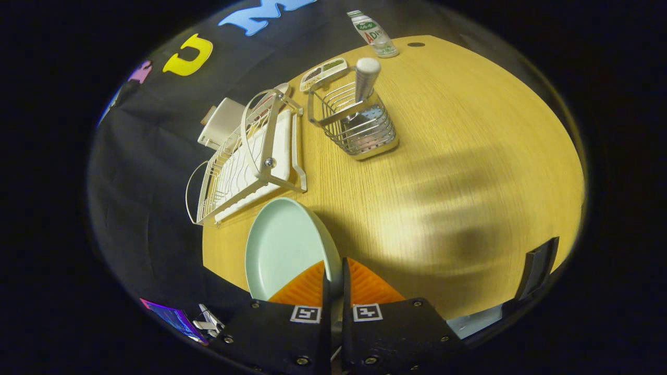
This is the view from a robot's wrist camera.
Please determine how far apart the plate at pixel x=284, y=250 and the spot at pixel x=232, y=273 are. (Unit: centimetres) 26.8 cm
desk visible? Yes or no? Yes
